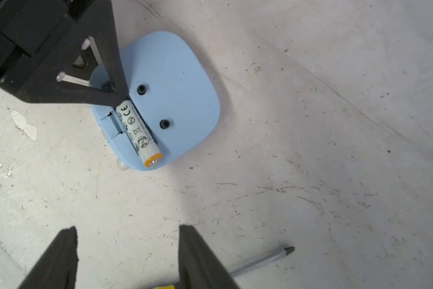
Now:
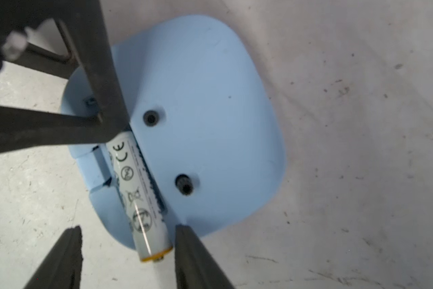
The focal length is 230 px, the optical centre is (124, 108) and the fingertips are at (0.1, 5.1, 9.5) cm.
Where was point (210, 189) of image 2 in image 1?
[180, 127]
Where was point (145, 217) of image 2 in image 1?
[144, 140]
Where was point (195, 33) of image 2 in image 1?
[161, 41]
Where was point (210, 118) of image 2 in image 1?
[175, 86]
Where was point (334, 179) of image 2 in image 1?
[262, 124]
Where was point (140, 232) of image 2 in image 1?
[143, 148]
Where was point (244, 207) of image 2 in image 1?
[201, 134]
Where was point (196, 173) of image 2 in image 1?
[171, 118]
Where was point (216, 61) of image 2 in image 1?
[173, 55]
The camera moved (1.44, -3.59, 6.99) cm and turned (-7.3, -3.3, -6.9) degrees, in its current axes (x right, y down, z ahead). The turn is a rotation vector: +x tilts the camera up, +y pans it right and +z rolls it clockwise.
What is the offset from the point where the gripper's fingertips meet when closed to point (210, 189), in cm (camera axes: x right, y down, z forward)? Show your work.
In image 1: (180, 127)
Lens distortion: small
With the camera's turn undone = (180, 127) rotated by (7.3, 3.3, 6.9) degrees = (193, 105)
Shift in y = 105 - 189 = -84 px
Pixels from centre = 105 - 108 = -3 px
Depth = (focal length · move down - pixels from centre · move ahead) / shift = (230 · (-3.59) - (-3) · 6.99) / (-84) = (-825.7 - (-20.97)) / (-84) = -804.73 / (-84) = 9.6 cm
Right of the camera ≈ 3.6 cm
Down from the camera ≈ 3.1 cm
From the fingertips = (right, down, depth) - fingertips = (3.6, 3.1, 9.6) - (0.1, 5.1, 9.5) = (3.5, -2.0, 0.1) cm
Between the fingers? maybe
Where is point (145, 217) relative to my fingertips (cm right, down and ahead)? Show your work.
In image 1: (144, 140)
Lens distortion: small
With the camera's turn undone = (144, 140) rotated by (7.3, 3.3, 6.9) degrees = (155, 114)
Shift in y = 114 - 217 = -103 px
Pixels from centre = 114 - 108 = 6 px
Depth = (focal length · move down - pixels from centre · move ahead) / shift = (230 · (-3.59) - 6 · 6.99) / (-103) = (-825.7 - 41.94) / (-103) = -867.64 / (-103) = 8.4 cm
Right of the camera ≈ 0.8 cm
Down from the camera ≈ 3.7 cm
From the fingertips = (right, down, depth) - fingertips = (0.8, 3.7, 8.4) - (0.1, 5.1, 9.5) = (0.7, -1.4, -1.1) cm
Between the fingers? maybe
